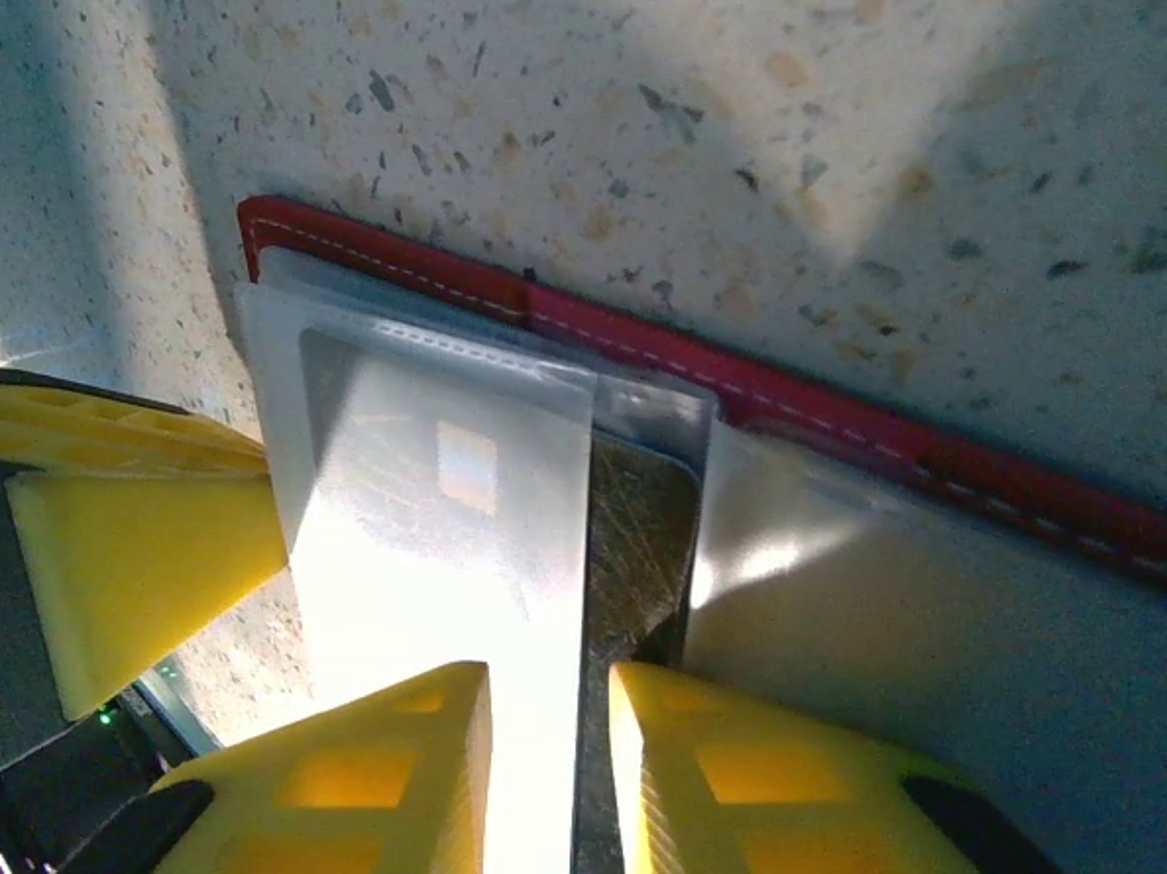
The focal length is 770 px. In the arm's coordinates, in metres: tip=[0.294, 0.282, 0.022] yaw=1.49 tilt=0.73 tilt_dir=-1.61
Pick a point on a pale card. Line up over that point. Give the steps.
Pale card: pixel (431, 527)
Spot straight below the gripper: (576, 678)
Offset right in the picture ~ -0.023 m
Offset up in the picture ~ 0.013 m
Picture right, in the arm's axes = (cos(yaw), sin(yaw)) = (cos(1.49), sin(1.49)) = (0.081, 0.997)
Picture up, in the arm's axes = (-sin(yaw), cos(yaw)) = (-0.997, 0.081)
Move = offset right * picture right + offset up * picture up = -0.023 * (0.081, 0.997) + 0.013 * (-0.997, 0.081) = (-0.015, -0.022) m
Target = tip + move = (0.294, 0.282) + (-0.015, -0.022) = (0.279, 0.260) m
Distance to move = sqrt((-0.015)**2 + (-0.022)**2) = 0.027 m
Lined up to begin with (within 0.02 m)? 0.027 >= 0.02, so no
